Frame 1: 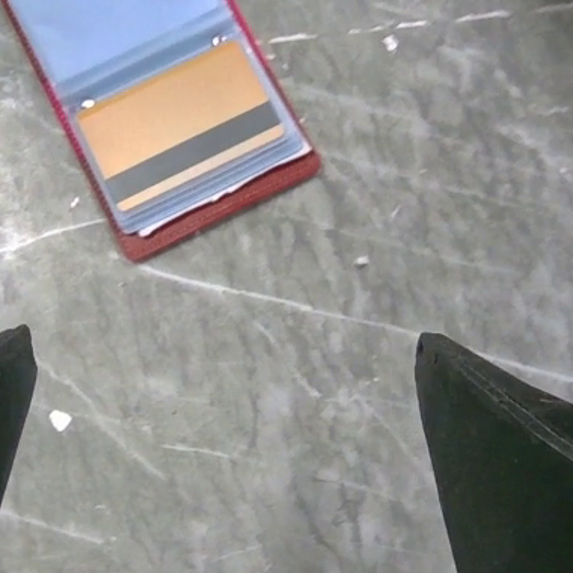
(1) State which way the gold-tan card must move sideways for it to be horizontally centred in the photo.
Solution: Right.
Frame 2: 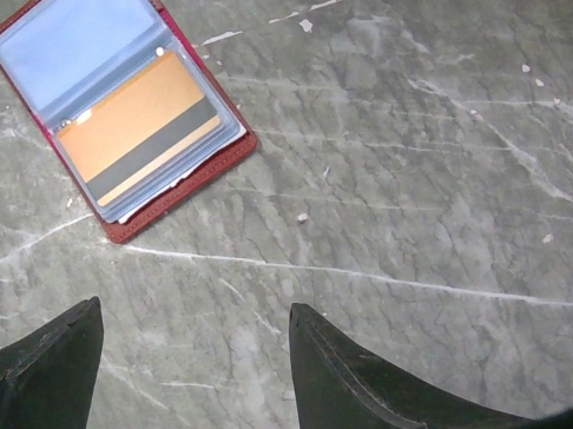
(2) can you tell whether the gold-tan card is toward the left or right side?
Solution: Left.
